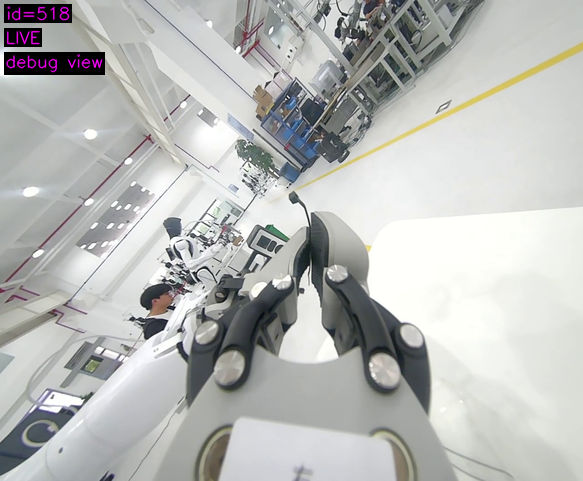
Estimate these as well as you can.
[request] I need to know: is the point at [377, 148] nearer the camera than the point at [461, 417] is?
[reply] No.
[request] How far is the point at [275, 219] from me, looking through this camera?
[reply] Roughly 434 centimeters.
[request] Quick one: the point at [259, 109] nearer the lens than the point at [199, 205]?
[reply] Yes.
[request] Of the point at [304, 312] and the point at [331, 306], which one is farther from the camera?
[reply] The point at [304, 312].
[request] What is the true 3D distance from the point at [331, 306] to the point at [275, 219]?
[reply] Roughly 431 centimeters.
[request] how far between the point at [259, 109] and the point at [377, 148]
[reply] Roughly 325 centimeters.
